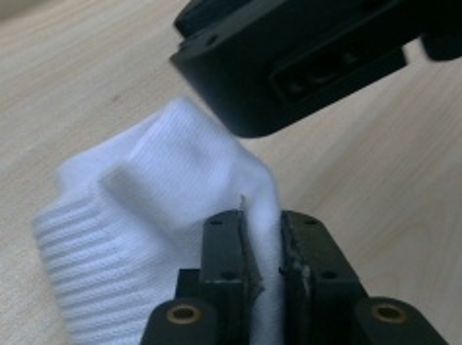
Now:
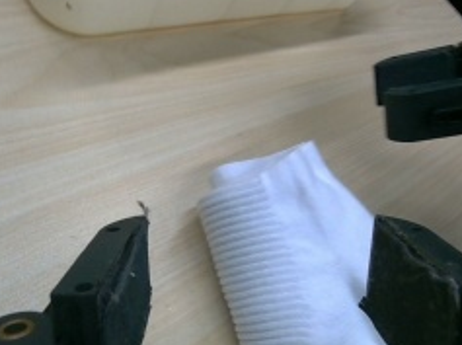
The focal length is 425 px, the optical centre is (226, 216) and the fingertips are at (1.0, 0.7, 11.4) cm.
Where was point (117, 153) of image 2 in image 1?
out of view
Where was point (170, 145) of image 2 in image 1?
[3, 150]
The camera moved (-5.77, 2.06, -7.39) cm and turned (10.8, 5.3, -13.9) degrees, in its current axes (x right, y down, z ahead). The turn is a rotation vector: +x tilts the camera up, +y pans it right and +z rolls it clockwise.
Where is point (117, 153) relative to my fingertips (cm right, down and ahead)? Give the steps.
Same point in image 1: out of view, so can't triangulate
Depth by eye ≈ 20.0 cm
Right of the camera = (x − centre x) × depth ÷ focal length = (117 − 226) × 20.0 ÷ 425 = -5.1 cm
Down from the camera = (y − centre y) × depth ÷ focal length = (153 − 216) × 20.0 ÷ 425 = -3.0 cm
Offset = (right, down, depth) − fingertips = (-5.1, -3.0, 20.0) − (1.0, 0.7, 11.4) = (-6.1, -3.7, 8.6) cm
Is that point where the fingertips would close? no
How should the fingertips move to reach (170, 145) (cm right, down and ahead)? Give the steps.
Same point in image 1: (3, 150)
Lens distortion: small
Corrected for the turn = (3, 150) rotated by (-10.8, -5.3, 13.9) degrees = (-30, 171)
Disparity in x = -30 − 170 = -200 px
Pixels from centre = -30 − 226 = -256 px
Depth = (focal length × move right − pixels from centre × move ahead) ÷ disparity = (425 × (-5.77) − (-256) × (-7.39)) ÷ (-200) = (-2452.25 − 1891.84) ÷ (-200) = -4344.09 ÷ (-200) = 21.7 cm
Right of the camera = (x − centre x) × depth ÷ focal length = (170 − 226) × 21.7 ÷ 425 = -2.9 cm
Down from the camera = (y − centre y) × depth ÷ focal length = (145 − 216) × 21.7 ÷ 425 = -3.6 cm
Offset = (right, down, depth) − fingertips = (-2.9, -3.6, 21.7) − (1.0, 0.7, 11.4) = (-3.9, -4.3, 10.3) cm
Is that point where the fingertips would close? no
